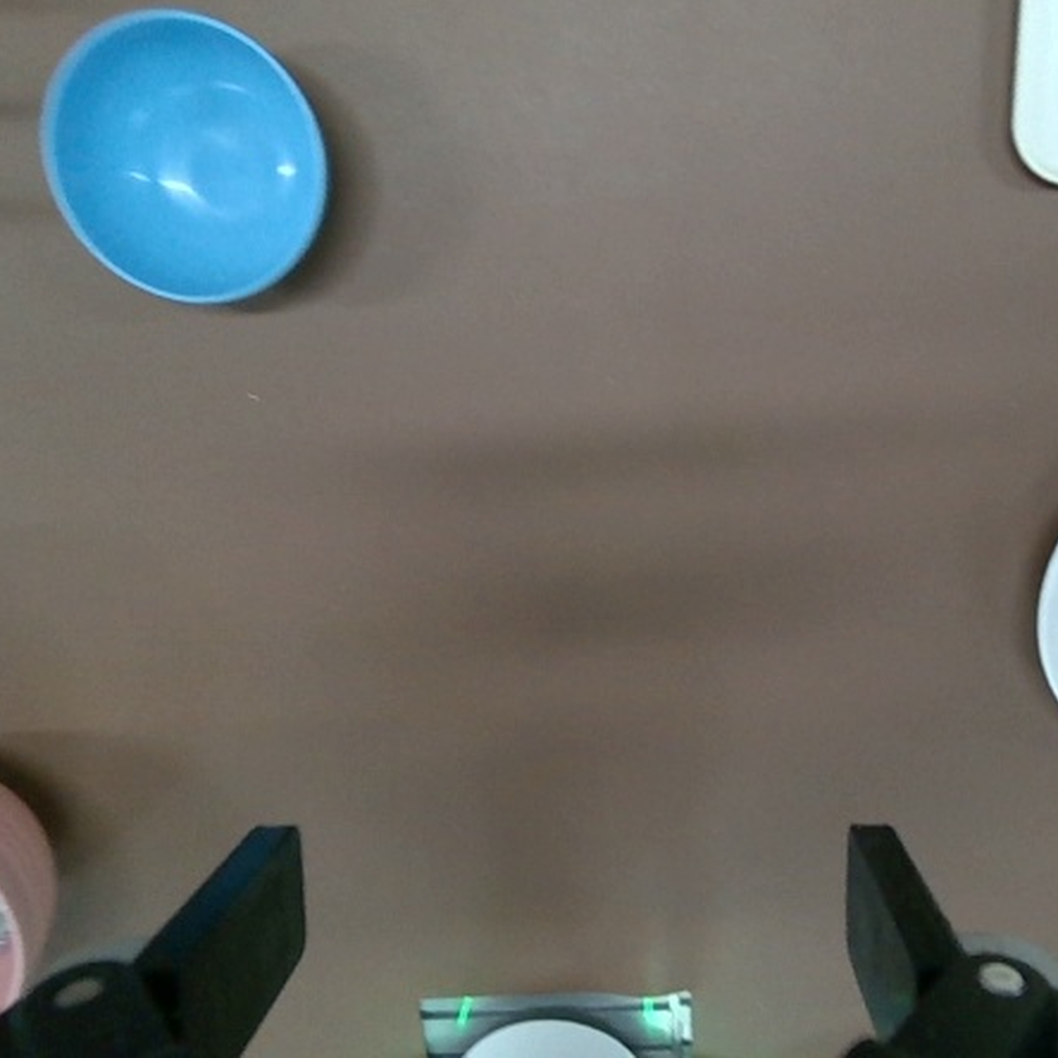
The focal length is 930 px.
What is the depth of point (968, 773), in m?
0.604
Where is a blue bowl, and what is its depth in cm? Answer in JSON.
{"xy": [182, 139], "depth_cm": 48.4}
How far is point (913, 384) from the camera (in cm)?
53.5
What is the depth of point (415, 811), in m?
0.609
